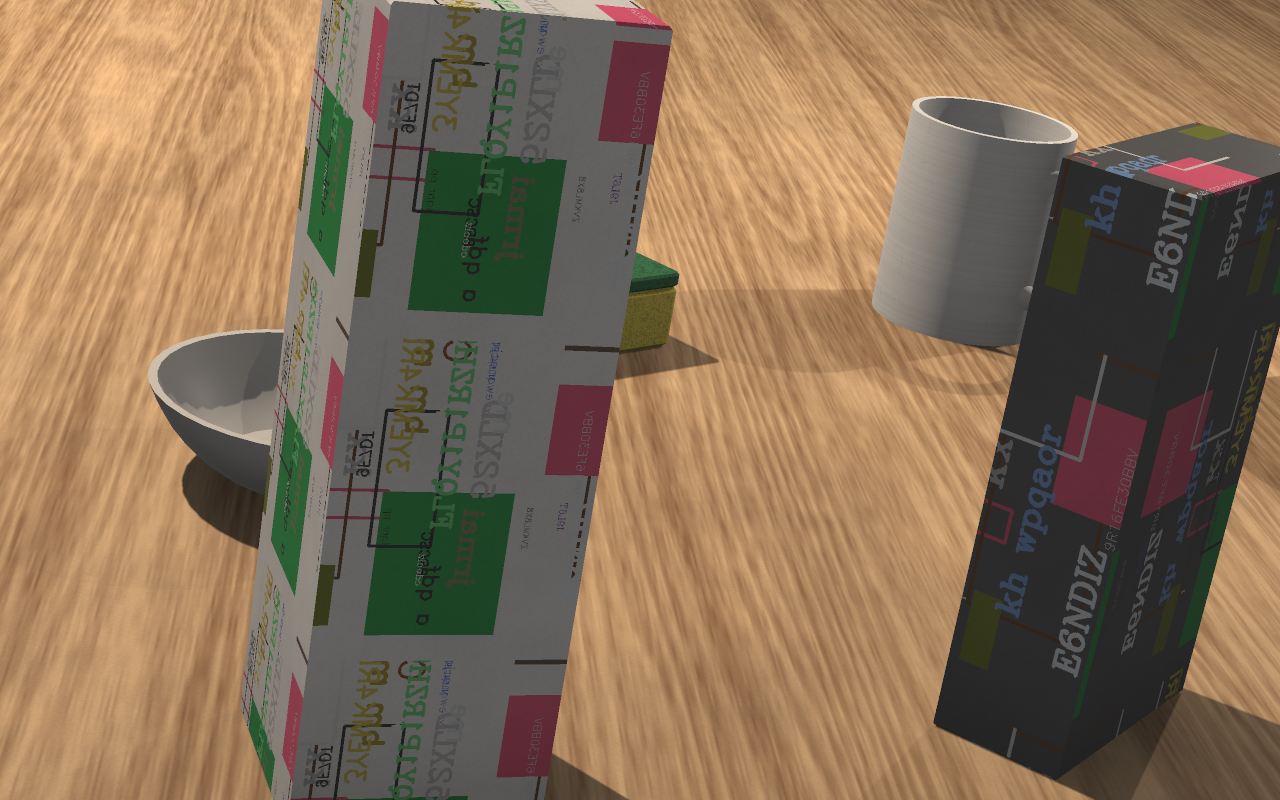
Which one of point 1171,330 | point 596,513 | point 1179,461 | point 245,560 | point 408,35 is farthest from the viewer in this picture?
point 596,513

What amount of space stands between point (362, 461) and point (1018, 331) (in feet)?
1.851

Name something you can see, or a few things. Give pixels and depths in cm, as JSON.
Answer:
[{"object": "box", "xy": [1118, 444], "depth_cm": 65.8}]

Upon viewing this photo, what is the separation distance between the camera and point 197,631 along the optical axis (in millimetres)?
692

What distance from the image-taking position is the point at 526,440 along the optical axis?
22.64 inches

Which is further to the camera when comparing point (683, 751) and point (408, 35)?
point (683, 751)

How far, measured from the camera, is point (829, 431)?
3.060 ft

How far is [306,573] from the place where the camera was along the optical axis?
583 mm

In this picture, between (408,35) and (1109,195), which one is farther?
(1109,195)

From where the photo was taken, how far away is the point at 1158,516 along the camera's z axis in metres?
0.686

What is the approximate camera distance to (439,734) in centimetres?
59.9

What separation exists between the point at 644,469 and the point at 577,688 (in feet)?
0.587

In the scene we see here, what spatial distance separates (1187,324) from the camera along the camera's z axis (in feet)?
2.140

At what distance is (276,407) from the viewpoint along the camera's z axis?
0.621 metres

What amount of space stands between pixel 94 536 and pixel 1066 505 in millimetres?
296

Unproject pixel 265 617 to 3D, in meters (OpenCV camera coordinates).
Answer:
(-0.098, 0.057, 0.626)

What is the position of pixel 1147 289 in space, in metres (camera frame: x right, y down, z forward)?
(0.136, -0.030, 0.644)

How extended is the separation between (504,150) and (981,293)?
0.544m
